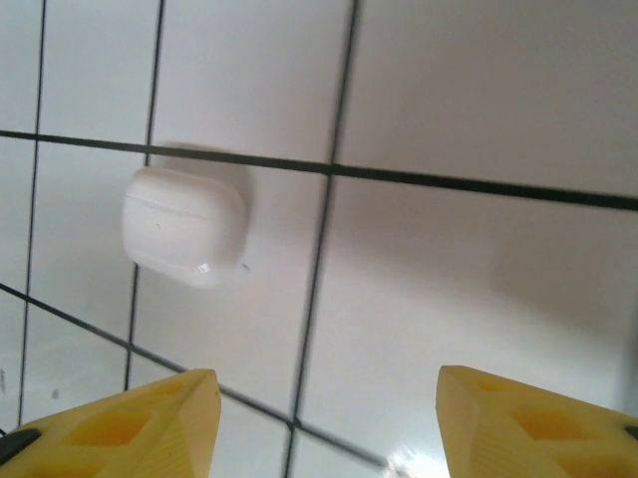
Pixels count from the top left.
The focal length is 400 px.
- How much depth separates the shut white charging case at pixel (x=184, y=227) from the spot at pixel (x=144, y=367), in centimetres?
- Roughly 3.6 centimetres.
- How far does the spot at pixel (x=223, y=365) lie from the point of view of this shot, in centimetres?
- Roughly 17.1 centimetres.
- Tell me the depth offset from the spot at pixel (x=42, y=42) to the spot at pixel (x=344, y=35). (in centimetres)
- Roughly -9.0 centimetres.
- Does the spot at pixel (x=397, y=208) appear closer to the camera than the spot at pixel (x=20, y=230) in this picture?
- Yes.
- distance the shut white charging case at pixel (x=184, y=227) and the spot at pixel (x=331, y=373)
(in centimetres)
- Roughly 8.2 centimetres.
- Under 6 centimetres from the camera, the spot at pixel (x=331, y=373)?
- No.
